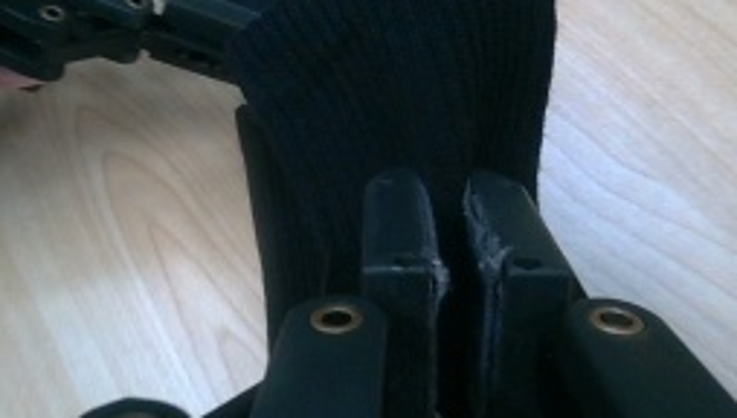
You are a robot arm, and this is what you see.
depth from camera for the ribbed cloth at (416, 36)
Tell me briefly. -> From the lens, the ribbed cloth at (416, 36) is about 11.1 cm away.
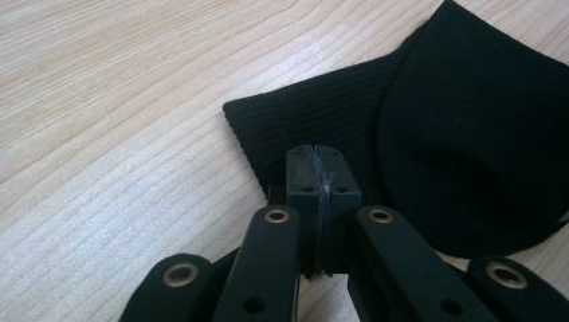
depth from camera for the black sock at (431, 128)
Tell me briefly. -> From the lens, the black sock at (431, 128) is about 11.0 cm away.
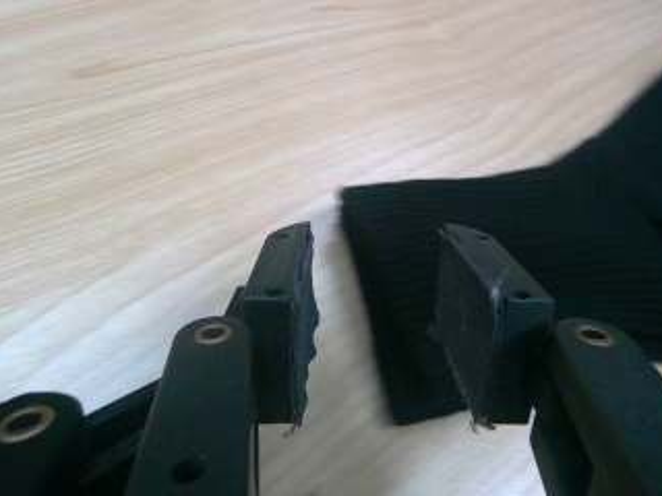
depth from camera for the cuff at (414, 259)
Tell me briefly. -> From the lens, the cuff at (414, 259) is about 13.7 cm away.
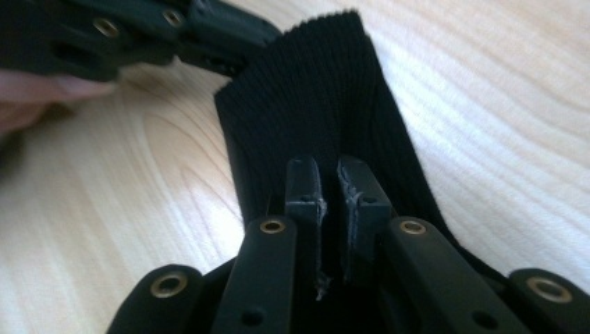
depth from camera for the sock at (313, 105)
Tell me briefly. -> From the lens, the sock at (313, 105) is about 10.5 cm away.
